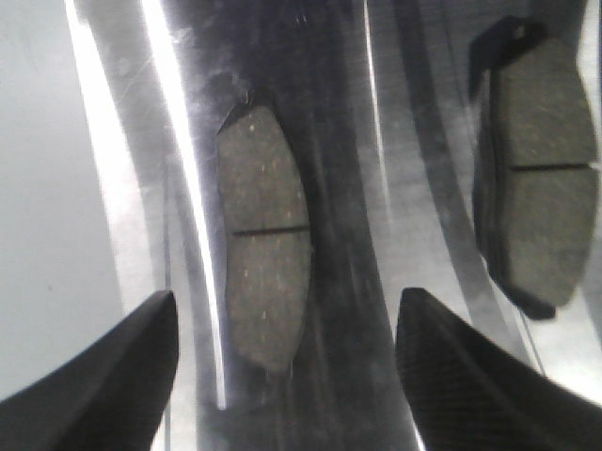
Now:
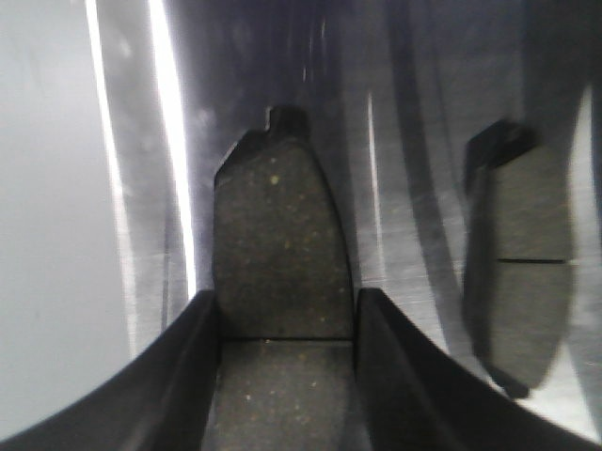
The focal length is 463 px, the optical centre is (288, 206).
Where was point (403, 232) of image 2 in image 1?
[406, 148]
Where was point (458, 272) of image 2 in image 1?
[467, 186]
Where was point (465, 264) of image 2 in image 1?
[473, 178]
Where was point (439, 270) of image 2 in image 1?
[447, 186]
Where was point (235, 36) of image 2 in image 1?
out of view
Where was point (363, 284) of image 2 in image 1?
[365, 207]
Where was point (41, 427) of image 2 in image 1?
on the gripper
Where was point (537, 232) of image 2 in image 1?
[553, 135]
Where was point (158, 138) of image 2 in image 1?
[133, 63]
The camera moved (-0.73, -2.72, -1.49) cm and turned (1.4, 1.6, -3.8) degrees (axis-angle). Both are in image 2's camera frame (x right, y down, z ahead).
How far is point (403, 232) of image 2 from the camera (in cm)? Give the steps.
In image 1: (406, 148)
Lens distortion: small
Without the rotation = (406, 148) rotated by (-1.4, -1.6, 3.8) degrees = (395, 167)
Disparity in y = 167 − 232 = -65 px
Pixels from centre = 167 − 206 = -39 px
Depth = (focal length × move down − pixels from centre × move ahead) / disparity = (463 × (-2.72) − (-39) × (-1.49)) / (-65) = (-1259.36 − 58.11) / (-65) = -1317.47 / (-65) = 20.3 cm
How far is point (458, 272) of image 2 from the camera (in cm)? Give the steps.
In image 1: (467, 186)
Lens distortion: small
Without the rotation = (467, 186) rotated by (-1.4, -1.6, 3.8) degrees = (453, 209)
Disparity in y = 209 − 272 = -63 px
Pixels from centre = 209 − 206 = 3 px
Depth = (focal length × move down − pixels from centre × move ahead) / disparity = (463 × (-2.72) − 3 × (-1.49)) / (-63) = (-1259.36 − (-4.47)) / (-63) = -1254.89 / (-63) = 19.9 cm
